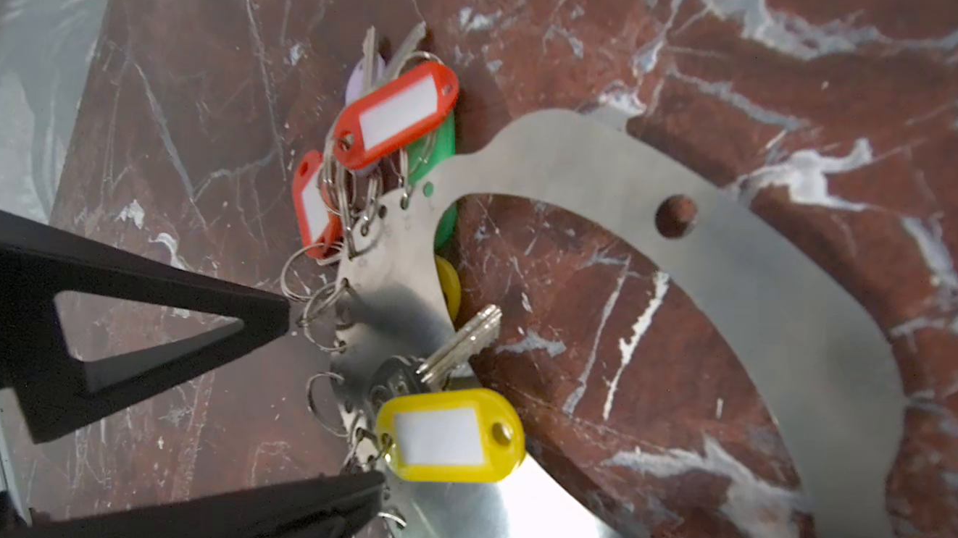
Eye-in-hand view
the yellow key @ (454, 433) camera distance (centimetres): 13
the tag @ (396, 113) camera distance (centimetres): 16
width across the yellow key @ (454, 433) (centimetres): 2
